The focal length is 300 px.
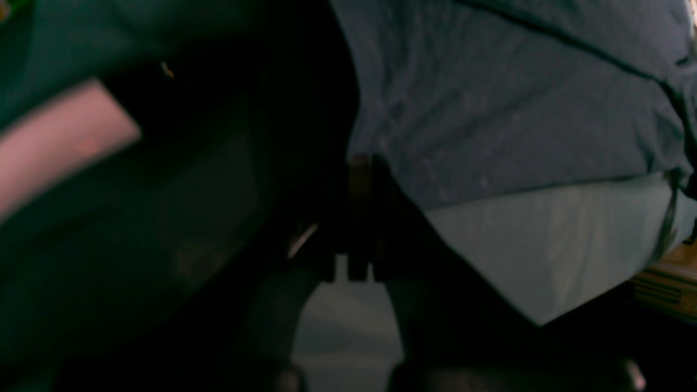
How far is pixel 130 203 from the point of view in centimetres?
9.1

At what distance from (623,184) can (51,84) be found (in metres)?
0.396

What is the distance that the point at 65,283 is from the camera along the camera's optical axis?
86 mm

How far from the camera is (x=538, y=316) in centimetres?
23.9

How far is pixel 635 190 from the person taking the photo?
0.985 feet

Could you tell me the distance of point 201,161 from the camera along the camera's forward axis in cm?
9.9

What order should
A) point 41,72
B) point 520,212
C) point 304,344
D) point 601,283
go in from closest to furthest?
point 41,72
point 304,344
point 520,212
point 601,283

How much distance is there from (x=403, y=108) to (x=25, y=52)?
0.133 meters

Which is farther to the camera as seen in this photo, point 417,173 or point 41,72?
point 417,173

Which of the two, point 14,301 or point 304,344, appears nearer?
point 14,301

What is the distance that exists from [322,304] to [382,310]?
0.116 ft

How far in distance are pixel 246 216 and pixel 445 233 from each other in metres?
0.107

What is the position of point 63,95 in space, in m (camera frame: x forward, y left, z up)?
(0.080, 0.080, 0.028)

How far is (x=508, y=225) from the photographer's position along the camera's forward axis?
19.6cm

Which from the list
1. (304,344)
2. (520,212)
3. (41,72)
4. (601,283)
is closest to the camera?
(41,72)

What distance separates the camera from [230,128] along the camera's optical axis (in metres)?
0.103

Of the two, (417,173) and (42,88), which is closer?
(42,88)

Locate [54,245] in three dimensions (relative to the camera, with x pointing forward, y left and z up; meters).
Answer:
(0.083, 0.086, -0.013)

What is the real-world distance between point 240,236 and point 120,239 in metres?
0.036

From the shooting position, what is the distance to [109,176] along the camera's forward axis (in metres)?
0.087

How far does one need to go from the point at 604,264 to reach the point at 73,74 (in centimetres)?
40.0

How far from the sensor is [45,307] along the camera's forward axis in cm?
8.4

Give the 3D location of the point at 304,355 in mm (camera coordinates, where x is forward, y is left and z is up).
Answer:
(132, 22, -70)
